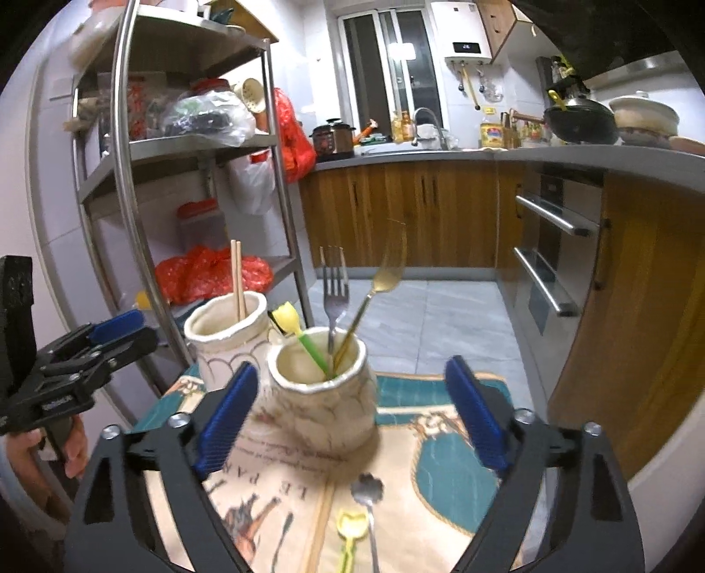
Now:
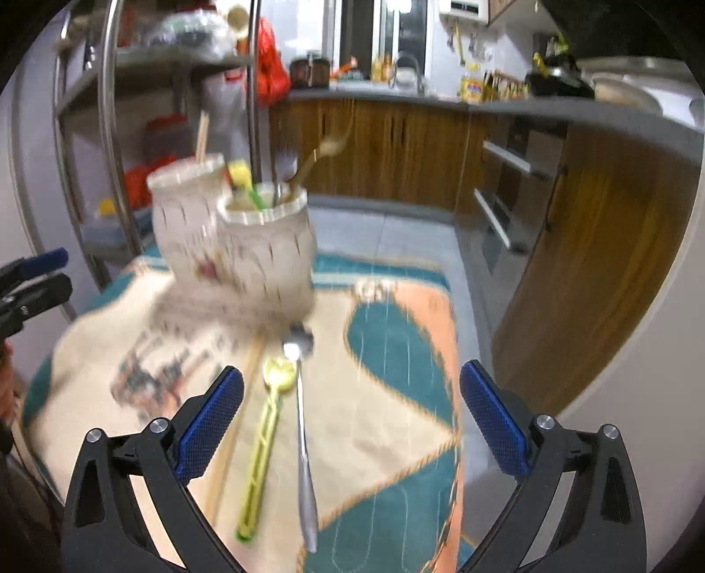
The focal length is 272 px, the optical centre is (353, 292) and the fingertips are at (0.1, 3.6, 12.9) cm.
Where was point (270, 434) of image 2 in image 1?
out of view
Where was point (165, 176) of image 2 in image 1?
[205, 325]
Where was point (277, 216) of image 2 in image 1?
[336, 381]
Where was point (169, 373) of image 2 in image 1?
[239, 516]
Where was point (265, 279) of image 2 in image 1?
[329, 436]
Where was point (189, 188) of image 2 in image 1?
[233, 342]
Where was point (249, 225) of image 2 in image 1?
[307, 392]
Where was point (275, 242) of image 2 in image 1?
[336, 403]
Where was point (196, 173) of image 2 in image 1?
[238, 327]
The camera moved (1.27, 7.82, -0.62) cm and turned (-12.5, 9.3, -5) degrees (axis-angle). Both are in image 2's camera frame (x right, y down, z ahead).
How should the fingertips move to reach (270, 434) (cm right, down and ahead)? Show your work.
In image 1: out of view, so can't triangulate
Depth by eye ≈ 15.3 cm
Right of the camera ≈ -5.4 cm
Down from the camera ≈ 9.2 cm
From the fingertips = (right, down, depth) - fingertips = (-5.4, 9.2, 15.3) - (0.1, 3.6, 12.9) = (-5.5, 5.6, 2.4) cm
Between the fingers? no
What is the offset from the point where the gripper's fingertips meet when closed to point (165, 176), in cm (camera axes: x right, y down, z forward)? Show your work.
In image 1: (205, 325)
Lens distortion: too large to triangulate
Depth by eye ≈ 21.4 cm
Right of the camera ≈ -19.7 cm
Down from the camera ≈ -12.1 cm
From the fingertips = (right, down, depth) - fingertips = (-19.7, -12.1, 21.4) - (0.1, 3.6, 12.9) = (-19.8, -15.7, 8.5) cm
Between the fingers? no
